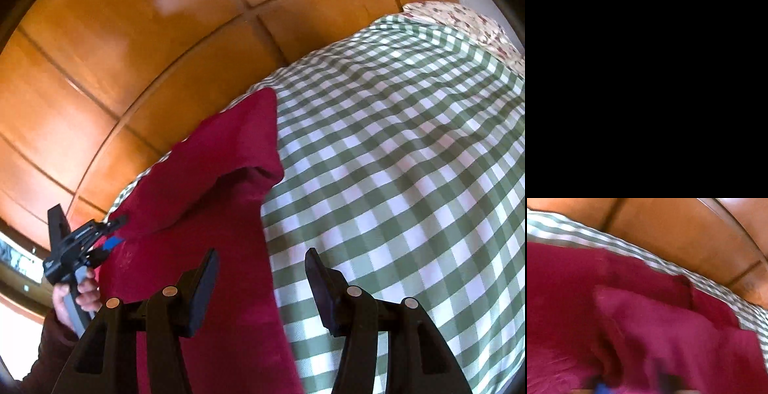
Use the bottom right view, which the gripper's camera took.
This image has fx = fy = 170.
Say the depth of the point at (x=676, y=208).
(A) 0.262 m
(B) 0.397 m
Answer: (A) 0.262 m
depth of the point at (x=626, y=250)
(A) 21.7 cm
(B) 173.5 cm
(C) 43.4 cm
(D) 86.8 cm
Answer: (A) 21.7 cm
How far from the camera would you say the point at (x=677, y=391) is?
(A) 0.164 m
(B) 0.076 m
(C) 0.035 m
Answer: (B) 0.076 m
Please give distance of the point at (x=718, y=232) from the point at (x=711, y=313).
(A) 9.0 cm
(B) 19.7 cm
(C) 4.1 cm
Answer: (B) 19.7 cm
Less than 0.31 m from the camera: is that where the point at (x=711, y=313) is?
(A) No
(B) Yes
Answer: (B) Yes
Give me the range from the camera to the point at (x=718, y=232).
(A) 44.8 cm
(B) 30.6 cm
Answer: (B) 30.6 cm
